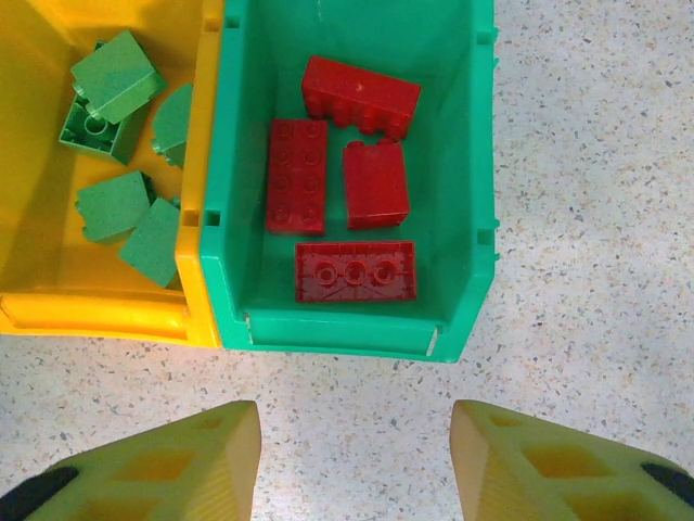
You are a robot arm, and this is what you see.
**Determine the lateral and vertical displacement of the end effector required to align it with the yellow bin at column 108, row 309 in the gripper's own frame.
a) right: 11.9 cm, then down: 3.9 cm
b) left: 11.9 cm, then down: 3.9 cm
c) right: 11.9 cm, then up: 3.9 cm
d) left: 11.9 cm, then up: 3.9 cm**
b)

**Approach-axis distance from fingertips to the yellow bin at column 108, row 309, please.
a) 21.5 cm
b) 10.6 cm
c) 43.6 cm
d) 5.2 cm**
b)

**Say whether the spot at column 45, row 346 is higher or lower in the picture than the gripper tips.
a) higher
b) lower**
a)

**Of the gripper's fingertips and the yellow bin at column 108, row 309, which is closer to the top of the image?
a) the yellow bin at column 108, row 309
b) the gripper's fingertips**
a)

